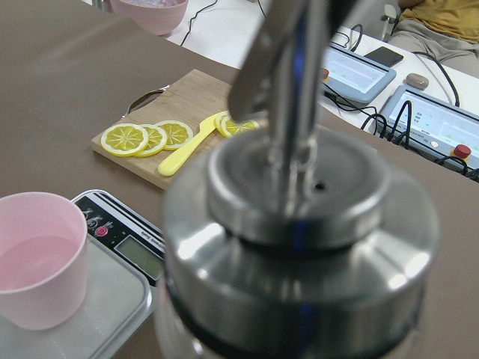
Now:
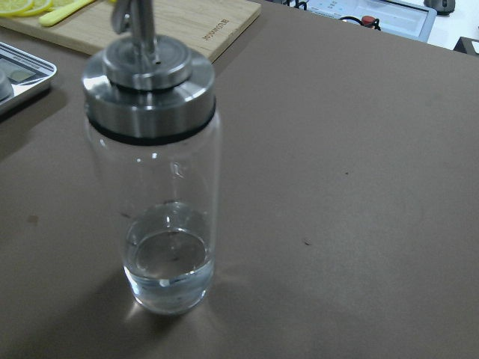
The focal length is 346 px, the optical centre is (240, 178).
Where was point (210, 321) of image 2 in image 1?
out of view
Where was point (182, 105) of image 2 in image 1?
moved
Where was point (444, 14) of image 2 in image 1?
out of view
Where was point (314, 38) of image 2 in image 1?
[435, 202]
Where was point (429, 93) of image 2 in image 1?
out of view
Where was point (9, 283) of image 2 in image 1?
out of view
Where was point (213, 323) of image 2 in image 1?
out of view
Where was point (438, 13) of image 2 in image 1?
out of view
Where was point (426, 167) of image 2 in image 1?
out of view
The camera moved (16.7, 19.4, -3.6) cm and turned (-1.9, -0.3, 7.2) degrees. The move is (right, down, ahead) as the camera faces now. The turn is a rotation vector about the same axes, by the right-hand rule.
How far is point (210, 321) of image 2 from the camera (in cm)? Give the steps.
Same point in image 1: out of view, so can't triangulate
Depth by eye ≈ 23.3 cm
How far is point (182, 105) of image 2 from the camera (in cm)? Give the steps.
Same point in image 1: it moved, so can't triangulate
Depth by eye ≈ 12.5 cm
